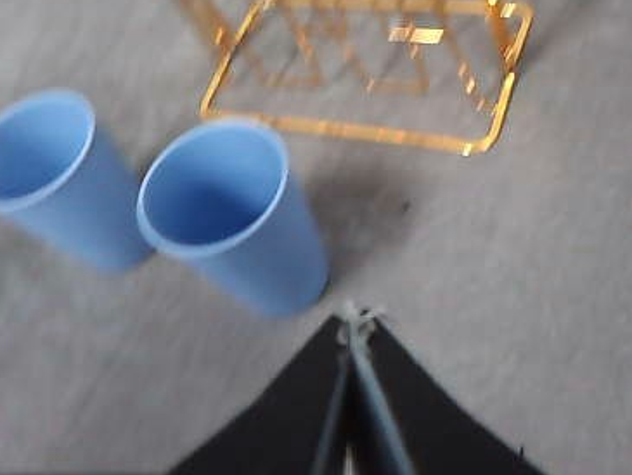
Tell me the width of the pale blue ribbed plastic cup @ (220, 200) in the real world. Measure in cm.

8 cm

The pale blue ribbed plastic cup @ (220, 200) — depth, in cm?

46 cm

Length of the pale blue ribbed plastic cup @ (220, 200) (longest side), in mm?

111 mm

